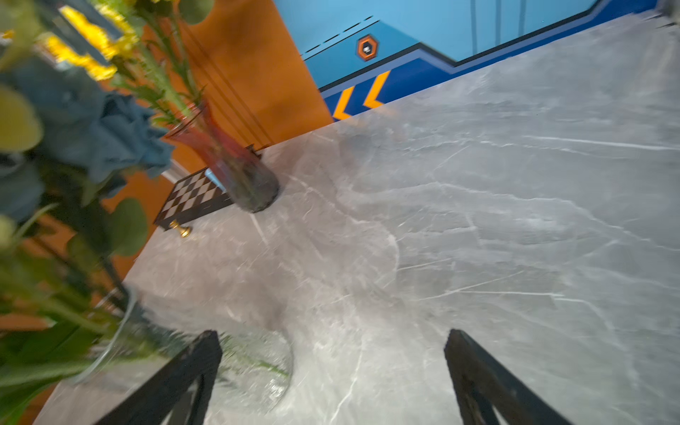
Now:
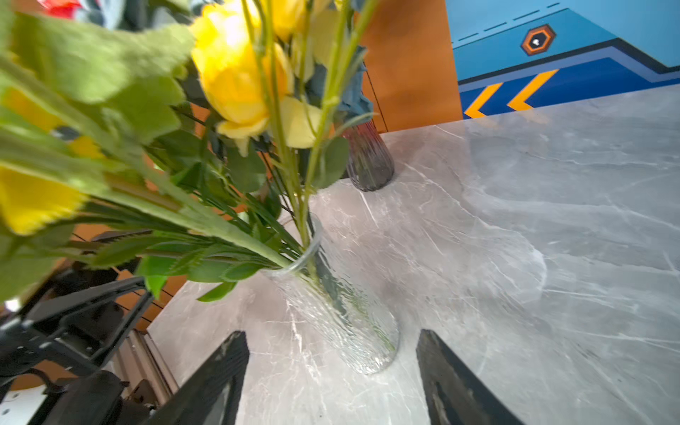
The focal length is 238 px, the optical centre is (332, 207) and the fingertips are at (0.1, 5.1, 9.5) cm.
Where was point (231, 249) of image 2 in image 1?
out of view
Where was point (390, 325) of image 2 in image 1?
[283, 351]
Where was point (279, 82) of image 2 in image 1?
out of view
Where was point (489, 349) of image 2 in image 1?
[364, 340]
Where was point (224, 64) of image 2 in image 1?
out of view
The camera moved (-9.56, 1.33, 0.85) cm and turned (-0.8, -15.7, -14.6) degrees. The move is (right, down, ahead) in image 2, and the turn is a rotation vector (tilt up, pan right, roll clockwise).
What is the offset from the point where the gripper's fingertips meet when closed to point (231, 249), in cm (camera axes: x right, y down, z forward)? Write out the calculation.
Match in image 1: out of view, so can't triangulate
Estimated depth ≈ 15.3 cm
Right of the camera ≈ -6.5 cm
Down from the camera ≈ 2.5 cm
Offset = (right, down, depth) - fingertips = (-6.5, 2.5, 15.3) - (0.1, 5.1, 9.5) = (-6.6, -2.6, 5.8) cm
If I closed now, would that point be between the fingertips? no
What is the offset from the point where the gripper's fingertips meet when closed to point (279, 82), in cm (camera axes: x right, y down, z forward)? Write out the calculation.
Match in image 1: out of view, so can't triangulate
Estimated depth ≈ 10.4 cm
Right of the camera ≈ -2.3 cm
Down from the camera ≈ -5.1 cm
Offset = (right, down, depth) - fingertips = (-2.3, -5.1, 10.4) - (0.1, 5.1, 9.5) = (-2.4, -10.2, 0.9) cm
If I closed now, would that point be between the fingertips? no
